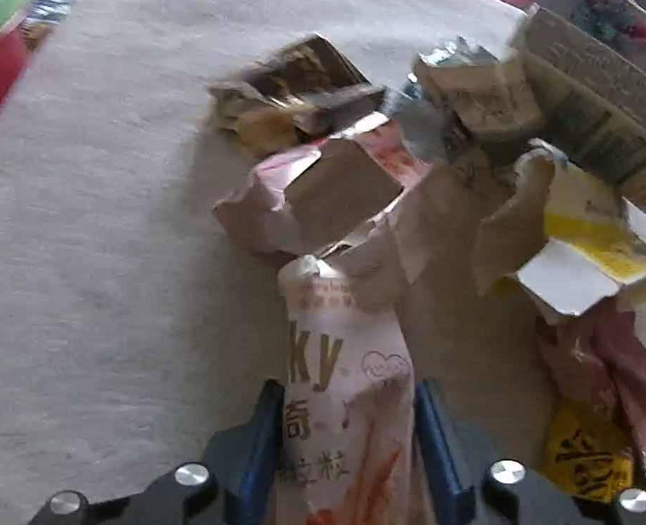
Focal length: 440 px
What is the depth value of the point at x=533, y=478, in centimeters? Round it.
About 7 centimeters
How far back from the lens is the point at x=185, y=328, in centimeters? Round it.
About 13 centimeters
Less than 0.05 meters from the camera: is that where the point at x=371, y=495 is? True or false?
False
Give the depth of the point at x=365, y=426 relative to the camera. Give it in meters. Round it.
About 0.10 meters
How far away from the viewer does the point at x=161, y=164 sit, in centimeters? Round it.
About 16 centimeters
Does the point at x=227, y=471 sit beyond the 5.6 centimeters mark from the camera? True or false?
True
